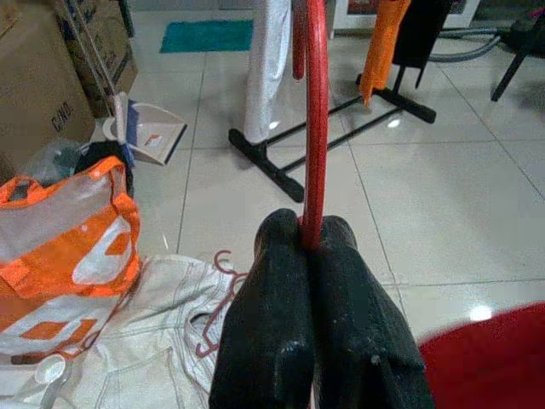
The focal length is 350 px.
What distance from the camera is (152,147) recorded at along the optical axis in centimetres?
114.5

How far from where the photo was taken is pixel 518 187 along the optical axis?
3.474 feet

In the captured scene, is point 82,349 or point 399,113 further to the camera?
point 399,113

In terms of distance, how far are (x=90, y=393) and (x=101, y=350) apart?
7.7 cm

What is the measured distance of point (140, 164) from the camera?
3.635 ft

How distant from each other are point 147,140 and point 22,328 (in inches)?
27.78

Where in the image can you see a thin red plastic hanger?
(313,119)

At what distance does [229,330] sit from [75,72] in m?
1.25

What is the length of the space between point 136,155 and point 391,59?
2.818 ft

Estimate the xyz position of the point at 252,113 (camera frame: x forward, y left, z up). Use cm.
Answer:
(91.1, 5.9, 23.8)

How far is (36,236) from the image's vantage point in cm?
61.7

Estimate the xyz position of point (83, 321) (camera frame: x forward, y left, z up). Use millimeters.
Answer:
(694, 388, -238)

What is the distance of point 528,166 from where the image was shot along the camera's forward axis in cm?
112.1

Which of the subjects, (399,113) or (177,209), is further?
(399,113)

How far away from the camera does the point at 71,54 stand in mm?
1056

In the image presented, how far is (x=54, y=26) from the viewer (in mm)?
960

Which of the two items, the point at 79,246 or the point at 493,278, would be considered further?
the point at 493,278

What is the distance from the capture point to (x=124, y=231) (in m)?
0.68
